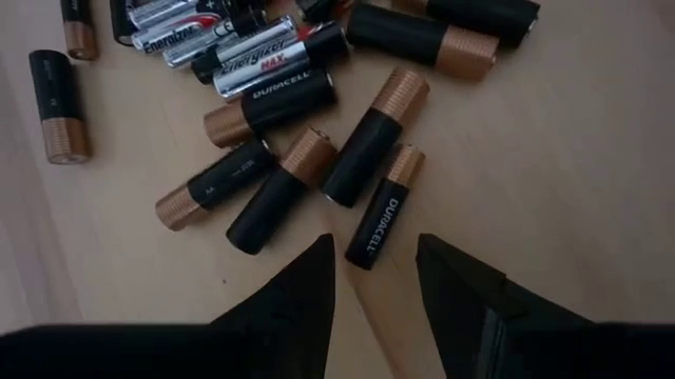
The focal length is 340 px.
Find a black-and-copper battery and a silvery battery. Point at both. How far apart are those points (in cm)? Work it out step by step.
Black-and-copper battery: pixel (310, 154), depth ~ 11.7 cm
Silvery battery: pixel (251, 70), depth ~ 12.2 cm
Gap in the image plane ~ 3.8 cm
Depth gap = 12.2 - 11.7 = 0.5 cm
Straight-line distance = sqrt(gap in the image plane**2 + depth gap**2) = sqrt(3.8**2 + 0.5**2) = 3.8 cm
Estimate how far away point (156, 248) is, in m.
0.137
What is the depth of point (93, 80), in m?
0.150
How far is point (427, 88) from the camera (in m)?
0.113
